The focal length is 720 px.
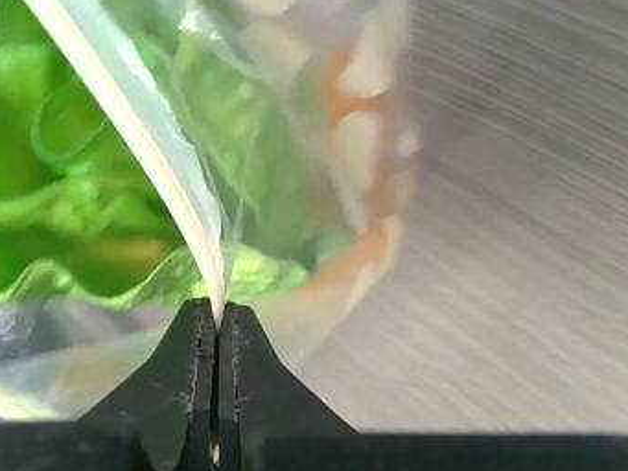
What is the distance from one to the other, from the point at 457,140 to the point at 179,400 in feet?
1.11

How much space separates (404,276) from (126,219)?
10.35 inches

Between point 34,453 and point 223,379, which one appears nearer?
point 34,453

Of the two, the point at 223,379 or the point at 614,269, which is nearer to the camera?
the point at 223,379

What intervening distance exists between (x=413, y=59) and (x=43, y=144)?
28.2 cm

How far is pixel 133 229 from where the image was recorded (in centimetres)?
18.4

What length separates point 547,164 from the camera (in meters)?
0.38

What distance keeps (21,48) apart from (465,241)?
0.27m

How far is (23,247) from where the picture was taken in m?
0.18

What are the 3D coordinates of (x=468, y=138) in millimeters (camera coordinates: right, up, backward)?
(82, 52, -401)

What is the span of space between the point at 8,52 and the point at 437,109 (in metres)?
0.27

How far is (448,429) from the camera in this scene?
0.41 m

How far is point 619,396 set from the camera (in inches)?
14.09

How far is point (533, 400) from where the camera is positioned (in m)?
0.38

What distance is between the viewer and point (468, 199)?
1.317ft

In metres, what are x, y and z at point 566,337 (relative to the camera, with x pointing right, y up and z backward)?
(0.123, -0.051, -0.372)

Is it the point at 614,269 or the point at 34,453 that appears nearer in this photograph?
the point at 34,453

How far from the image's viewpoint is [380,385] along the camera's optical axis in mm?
434

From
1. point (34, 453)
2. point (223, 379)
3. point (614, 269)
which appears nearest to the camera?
point (34, 453)

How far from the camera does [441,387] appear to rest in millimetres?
412

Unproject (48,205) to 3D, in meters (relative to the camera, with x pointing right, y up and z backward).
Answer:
(-0.068, 0.008, -0.179)

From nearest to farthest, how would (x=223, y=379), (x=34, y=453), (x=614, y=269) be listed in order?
(x=34, y=453) < (x=223, y=379) < (x=614, y=269)
